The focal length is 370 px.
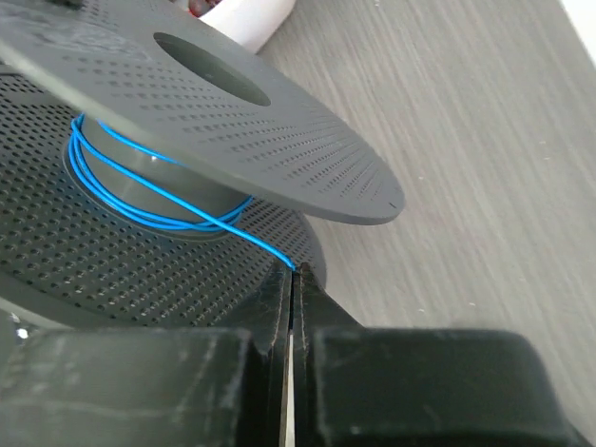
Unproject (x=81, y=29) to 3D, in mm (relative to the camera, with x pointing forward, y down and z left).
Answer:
(103, -54, 61)

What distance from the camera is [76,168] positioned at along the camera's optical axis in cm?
15.1

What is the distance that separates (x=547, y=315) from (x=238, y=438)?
478 mm

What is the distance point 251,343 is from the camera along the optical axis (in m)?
0.039

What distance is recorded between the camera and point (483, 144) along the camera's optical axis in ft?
1.466

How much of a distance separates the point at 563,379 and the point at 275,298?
0.442 m

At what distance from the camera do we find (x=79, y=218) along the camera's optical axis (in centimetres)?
14.0

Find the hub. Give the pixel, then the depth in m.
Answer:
(189, 183), 0.153 m

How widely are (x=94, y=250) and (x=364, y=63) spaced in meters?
0.428

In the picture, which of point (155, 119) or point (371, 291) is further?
point (371, 291)

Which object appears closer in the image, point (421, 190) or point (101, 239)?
point (101, 239)

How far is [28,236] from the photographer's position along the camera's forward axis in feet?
0.404

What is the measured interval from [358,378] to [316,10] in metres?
0.540

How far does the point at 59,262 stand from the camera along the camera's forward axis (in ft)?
0.406

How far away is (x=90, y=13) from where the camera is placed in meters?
0.117

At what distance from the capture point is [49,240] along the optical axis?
0.127m

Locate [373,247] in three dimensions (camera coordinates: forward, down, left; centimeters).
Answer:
(42.8, 2.8, -8.6)

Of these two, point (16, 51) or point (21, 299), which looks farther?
point (21, 299)
